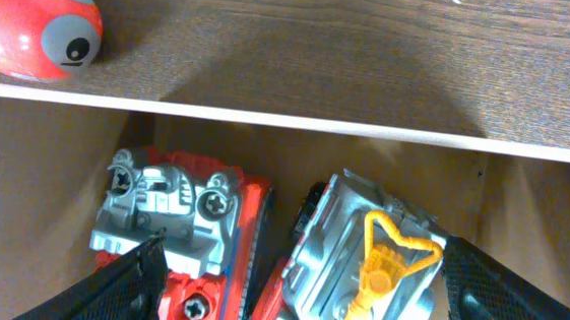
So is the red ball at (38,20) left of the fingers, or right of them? Left.
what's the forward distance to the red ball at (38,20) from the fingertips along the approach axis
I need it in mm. Estimated 92mm.
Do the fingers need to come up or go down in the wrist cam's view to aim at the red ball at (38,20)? Up, in the camera frame.
